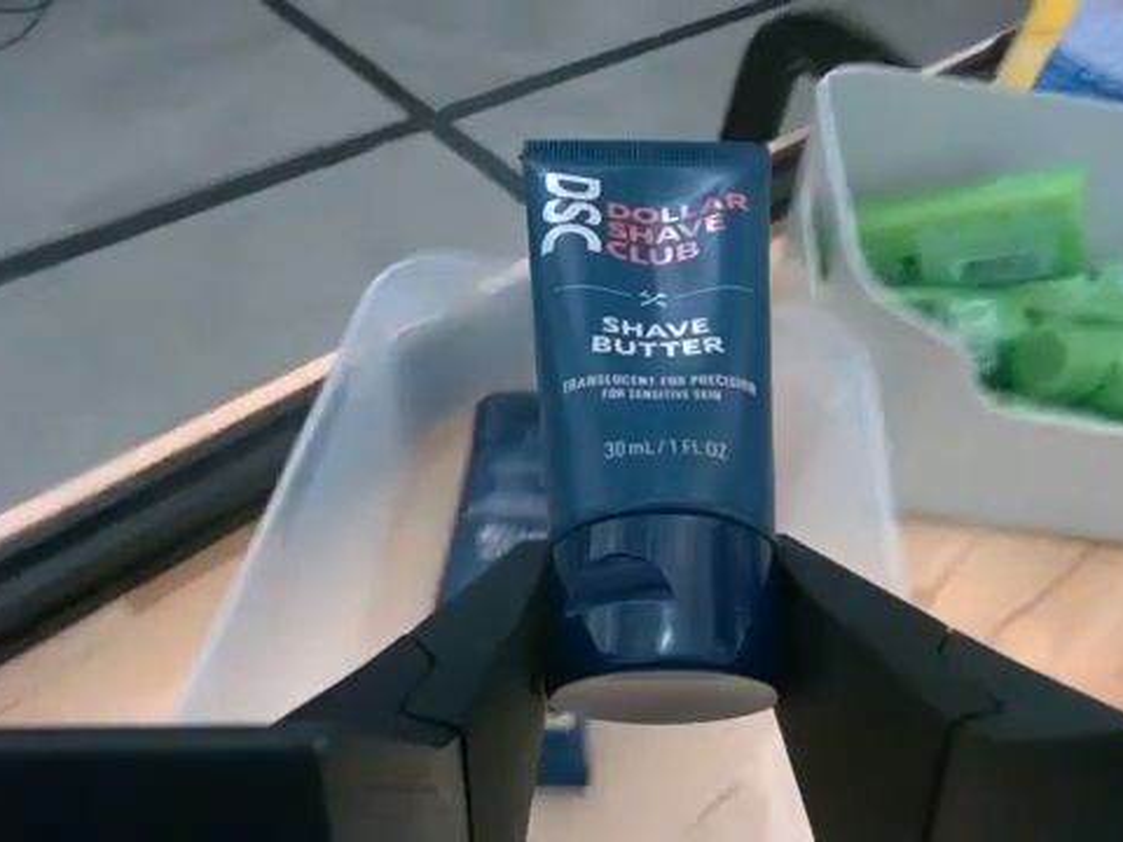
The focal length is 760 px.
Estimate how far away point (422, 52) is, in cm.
225.8
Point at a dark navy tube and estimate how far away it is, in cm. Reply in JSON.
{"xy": [649, 223], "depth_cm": 11.7}
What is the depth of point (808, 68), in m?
0.39
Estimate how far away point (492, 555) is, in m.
0.19
